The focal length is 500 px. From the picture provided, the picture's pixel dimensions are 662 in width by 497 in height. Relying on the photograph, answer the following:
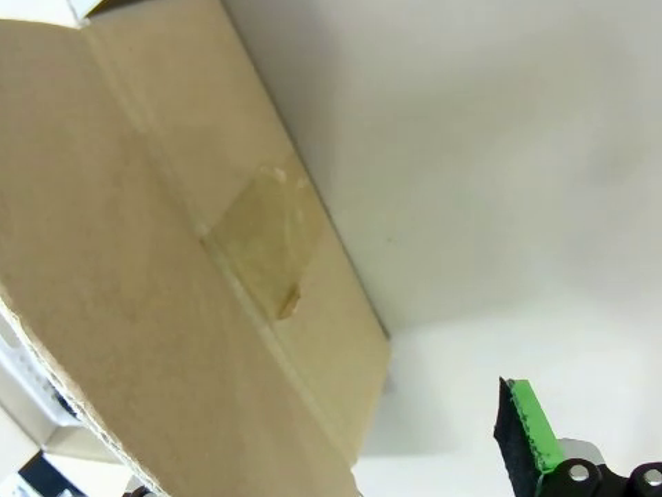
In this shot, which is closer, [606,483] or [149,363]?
[606,483]

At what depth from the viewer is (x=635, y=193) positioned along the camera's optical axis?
8.98 inches

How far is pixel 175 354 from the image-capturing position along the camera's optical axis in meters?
0.13

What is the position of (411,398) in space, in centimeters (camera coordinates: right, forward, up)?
(6.0, 36.0, -11.1)

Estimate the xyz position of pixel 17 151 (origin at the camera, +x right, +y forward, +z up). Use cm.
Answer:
(-7.4, 10.2, 2.4)

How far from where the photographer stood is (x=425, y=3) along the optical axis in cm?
21.5

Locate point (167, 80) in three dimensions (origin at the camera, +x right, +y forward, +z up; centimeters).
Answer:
(-6.7, 19.4, 7.0)

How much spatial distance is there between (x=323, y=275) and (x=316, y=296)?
1.7 cm

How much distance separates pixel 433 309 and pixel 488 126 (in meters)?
0.12

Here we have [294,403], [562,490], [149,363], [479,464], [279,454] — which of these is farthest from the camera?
[479,464]

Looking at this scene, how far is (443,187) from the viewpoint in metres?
0.26

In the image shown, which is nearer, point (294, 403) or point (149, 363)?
point (149, 363)

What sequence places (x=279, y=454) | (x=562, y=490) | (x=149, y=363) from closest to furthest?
1. (x=562, y=490)
2. (x=149, y=363)
3. (x=279, y=454)

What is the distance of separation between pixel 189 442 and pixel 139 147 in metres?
0.10

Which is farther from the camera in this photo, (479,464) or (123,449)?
(479,464)

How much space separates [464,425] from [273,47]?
29.6 cm

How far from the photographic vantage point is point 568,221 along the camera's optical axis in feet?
0.82

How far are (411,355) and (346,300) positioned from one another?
0.255ft

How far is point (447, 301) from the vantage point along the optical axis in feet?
0.99

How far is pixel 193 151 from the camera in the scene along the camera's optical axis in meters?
0.20

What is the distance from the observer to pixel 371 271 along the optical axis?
30.9cm

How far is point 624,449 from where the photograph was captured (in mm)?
324

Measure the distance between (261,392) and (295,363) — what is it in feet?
0.15
